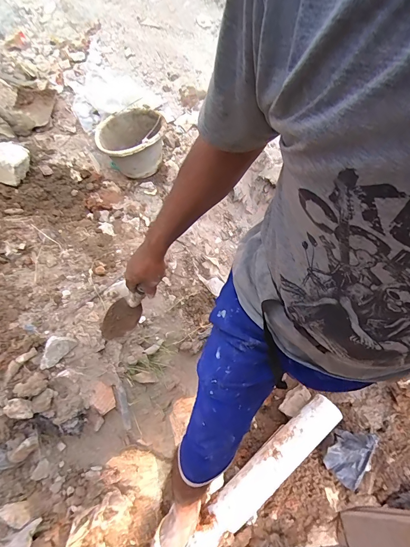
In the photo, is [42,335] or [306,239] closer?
[306,239]

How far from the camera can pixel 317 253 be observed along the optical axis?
321mm

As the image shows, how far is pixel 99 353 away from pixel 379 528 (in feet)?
2.30

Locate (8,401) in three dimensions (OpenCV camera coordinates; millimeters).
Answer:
(-456, 297, 718)

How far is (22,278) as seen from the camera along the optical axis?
0.82 metres

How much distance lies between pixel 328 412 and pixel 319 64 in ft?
3.86

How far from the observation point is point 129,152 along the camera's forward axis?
101.0 centimetres

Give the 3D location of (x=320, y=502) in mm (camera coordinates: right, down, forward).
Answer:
(404, 802, 1086)

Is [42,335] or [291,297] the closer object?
[291,297]

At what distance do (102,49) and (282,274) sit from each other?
5.145 feet

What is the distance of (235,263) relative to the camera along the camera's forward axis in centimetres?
55.1

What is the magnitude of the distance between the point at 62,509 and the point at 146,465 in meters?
0.25

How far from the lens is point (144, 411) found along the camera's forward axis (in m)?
0.93

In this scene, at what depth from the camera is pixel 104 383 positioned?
86.3 centimetres

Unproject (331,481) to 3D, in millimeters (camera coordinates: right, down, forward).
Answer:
(462, 761, 1137)

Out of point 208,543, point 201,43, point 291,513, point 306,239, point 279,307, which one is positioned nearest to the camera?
point 306,239

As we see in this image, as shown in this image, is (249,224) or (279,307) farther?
(249,224)

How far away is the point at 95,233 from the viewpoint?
39.78 inches

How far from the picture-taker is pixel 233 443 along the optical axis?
2.024ft

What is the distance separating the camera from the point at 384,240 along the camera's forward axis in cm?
22.1

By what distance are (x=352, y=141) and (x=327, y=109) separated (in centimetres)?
2.5

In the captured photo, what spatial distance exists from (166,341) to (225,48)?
0.86 m

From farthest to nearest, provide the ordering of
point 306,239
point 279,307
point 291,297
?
point 279,307, point 291,297, point 306,239
